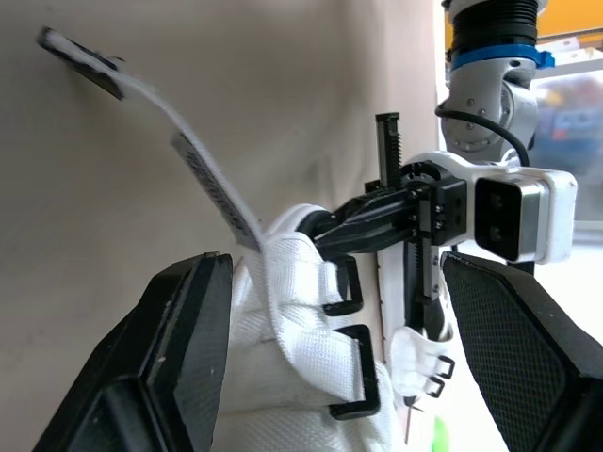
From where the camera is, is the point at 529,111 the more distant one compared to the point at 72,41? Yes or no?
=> yes
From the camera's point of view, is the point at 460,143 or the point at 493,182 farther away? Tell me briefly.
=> My answer is the point at 460,143.
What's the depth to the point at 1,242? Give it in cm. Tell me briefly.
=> Roughly 8 cm from the viewpoint.
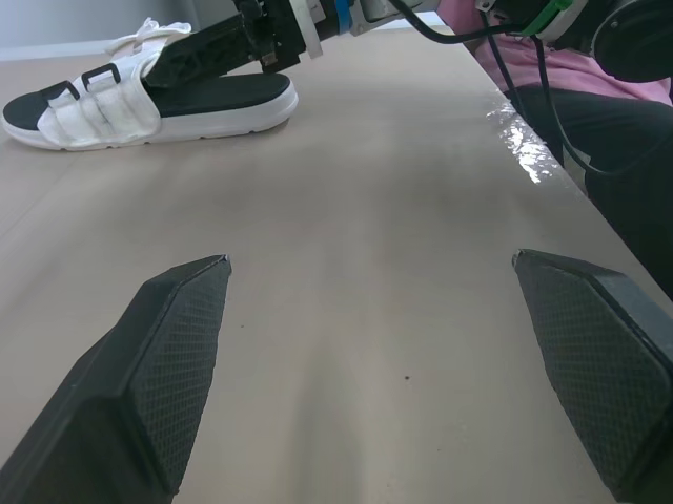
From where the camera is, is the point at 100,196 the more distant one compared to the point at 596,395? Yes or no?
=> yes
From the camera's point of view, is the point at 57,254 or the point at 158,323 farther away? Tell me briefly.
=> My answer is the point at 57,254.
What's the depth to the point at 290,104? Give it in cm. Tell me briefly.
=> Roughly 34 cm from the viewpoint.
